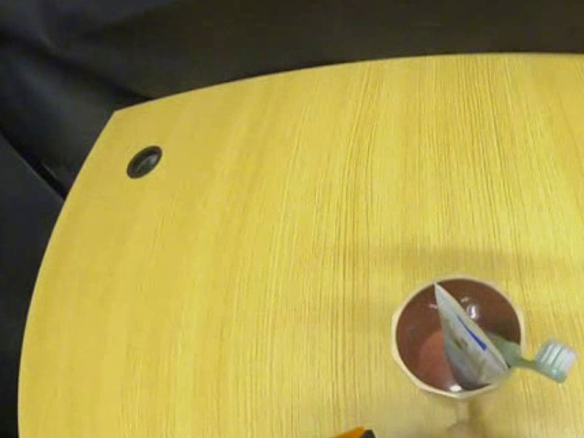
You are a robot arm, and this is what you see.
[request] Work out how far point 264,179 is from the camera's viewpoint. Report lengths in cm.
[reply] The depth is 44.1 centimeters.
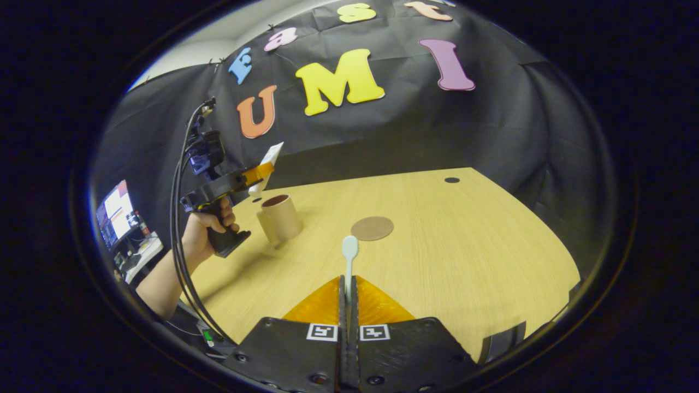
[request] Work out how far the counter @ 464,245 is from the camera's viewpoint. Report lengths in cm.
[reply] The depth is 23.1 centimeters.
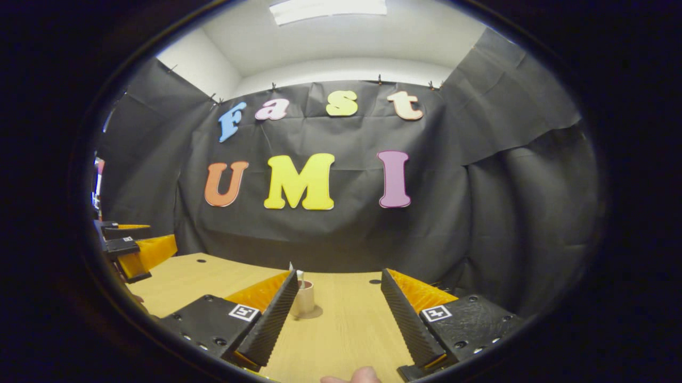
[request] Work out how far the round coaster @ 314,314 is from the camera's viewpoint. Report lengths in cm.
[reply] The depth is 33.5 centimeters.
